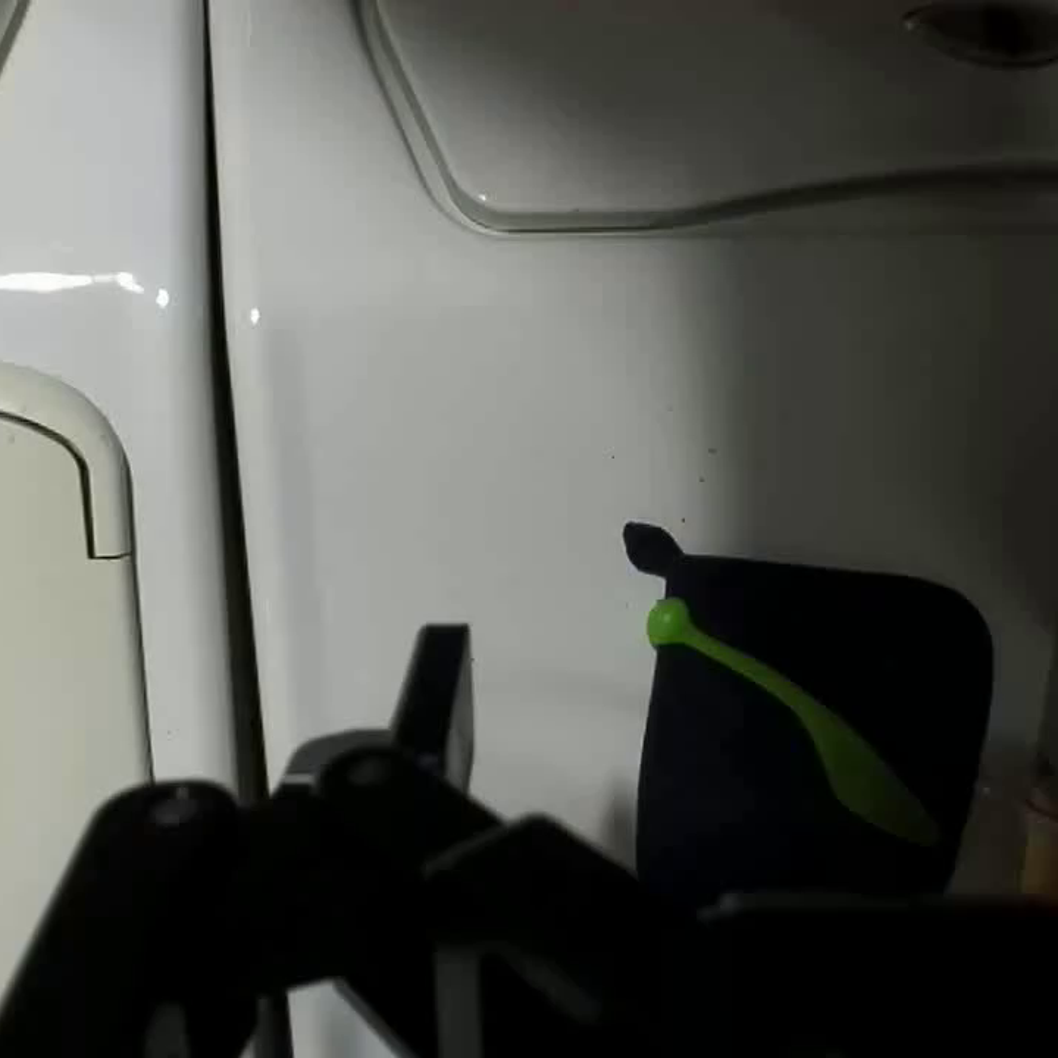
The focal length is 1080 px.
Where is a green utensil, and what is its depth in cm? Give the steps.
Pixel: (805, 711)
Edge pixels: (656, 604), (937, 843)
Size in pixels = √((937 − 656)² + (843 − 604)²) = 369 px
True size ≈ 15.6 cm
Distance from the camera = focal length × true size ÷ size in pixels = 1080 × 15.6 ÷ 369 = 45.7 cm
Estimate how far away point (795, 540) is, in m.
0.437
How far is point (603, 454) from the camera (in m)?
0.414
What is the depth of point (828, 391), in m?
0.429
